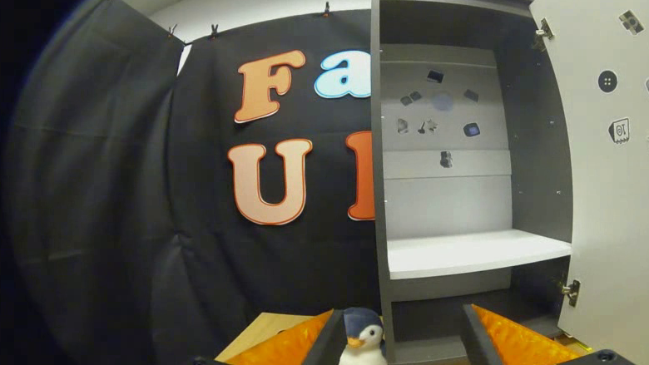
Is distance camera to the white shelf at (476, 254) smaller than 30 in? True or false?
true
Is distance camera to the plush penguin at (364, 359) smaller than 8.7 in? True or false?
false
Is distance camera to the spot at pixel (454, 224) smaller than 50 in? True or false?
true
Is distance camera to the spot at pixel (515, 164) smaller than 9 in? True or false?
false
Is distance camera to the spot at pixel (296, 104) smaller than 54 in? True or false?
true
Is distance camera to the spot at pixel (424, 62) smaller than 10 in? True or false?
false
